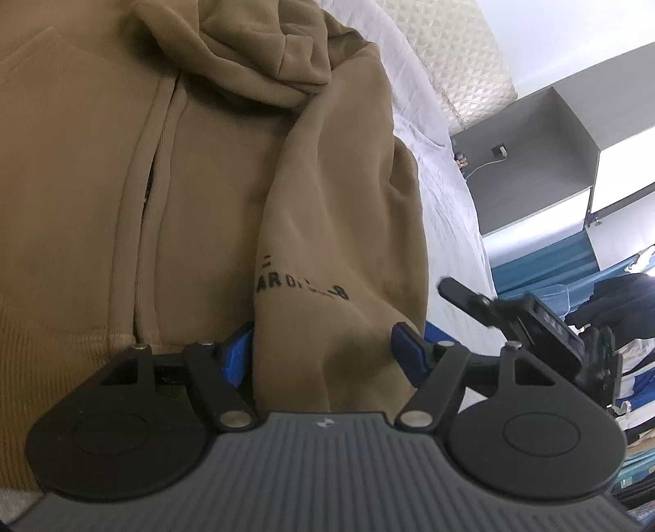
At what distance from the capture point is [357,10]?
59.2 cm

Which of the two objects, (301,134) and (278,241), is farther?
(301,134)

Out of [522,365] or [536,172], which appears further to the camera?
[536,172]

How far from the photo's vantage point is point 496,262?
2249 mm

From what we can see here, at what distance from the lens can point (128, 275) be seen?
0.13 meters

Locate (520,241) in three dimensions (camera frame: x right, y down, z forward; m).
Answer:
(1.402, -0.102, 1.910)

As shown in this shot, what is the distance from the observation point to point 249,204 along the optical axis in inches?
8.32

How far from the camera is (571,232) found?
6.270ft

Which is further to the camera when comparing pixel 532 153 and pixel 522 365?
pixel 532 153

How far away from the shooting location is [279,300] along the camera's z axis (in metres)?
0.12

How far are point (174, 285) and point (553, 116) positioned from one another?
2.10 m

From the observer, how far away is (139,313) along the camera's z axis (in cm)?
12.9

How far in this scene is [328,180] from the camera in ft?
0.72

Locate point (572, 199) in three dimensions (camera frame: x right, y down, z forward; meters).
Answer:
(1.536, -0.352, 1.432)

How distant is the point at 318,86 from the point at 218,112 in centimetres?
10.0

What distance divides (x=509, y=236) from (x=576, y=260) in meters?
0.91

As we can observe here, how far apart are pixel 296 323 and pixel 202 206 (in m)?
0.11

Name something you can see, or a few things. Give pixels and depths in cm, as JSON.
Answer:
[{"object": "grey wall shelf", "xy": [531, 156], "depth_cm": 155.9}, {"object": "tan zip hoodie", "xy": [204, 172], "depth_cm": 19.3}]
